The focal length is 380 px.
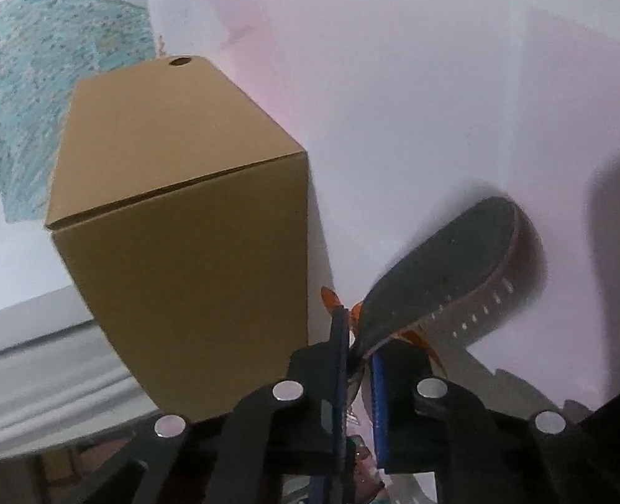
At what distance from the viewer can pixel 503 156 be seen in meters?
0.065

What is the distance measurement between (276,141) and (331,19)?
0.066 meters

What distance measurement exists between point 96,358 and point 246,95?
1.937 m

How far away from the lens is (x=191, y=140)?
0.159 m

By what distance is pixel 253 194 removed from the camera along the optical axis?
0.508 ft

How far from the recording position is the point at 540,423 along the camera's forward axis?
0.062m

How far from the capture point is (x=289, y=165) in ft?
0.499

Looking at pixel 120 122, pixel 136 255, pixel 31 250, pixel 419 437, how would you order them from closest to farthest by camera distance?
pixel 419 437, pixel 136 255, pixel 120 122, pixel 31 250

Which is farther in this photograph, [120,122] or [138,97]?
[138,97]

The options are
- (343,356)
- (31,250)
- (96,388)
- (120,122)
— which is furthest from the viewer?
(31,250)

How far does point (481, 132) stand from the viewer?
68 mm

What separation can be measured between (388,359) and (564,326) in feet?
0.149

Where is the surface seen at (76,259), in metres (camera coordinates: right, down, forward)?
(-0.094, 0.005, 0.133)

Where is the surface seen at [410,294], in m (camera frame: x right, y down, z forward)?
(0.024, 0.010, 0.089)

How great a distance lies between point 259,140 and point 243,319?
9.8 cm

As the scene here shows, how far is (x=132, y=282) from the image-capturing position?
0.154 metres

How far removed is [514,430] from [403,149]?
0.244 feet

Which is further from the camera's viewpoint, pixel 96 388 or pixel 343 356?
pixel 96 388

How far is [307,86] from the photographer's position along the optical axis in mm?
129

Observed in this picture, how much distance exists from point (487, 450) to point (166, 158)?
0.150 m

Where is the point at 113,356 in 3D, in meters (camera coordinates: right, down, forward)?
(-0.984, 0.526, 1.671)

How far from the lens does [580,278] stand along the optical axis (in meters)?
0.059

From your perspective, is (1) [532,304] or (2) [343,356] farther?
(2) [343,356]
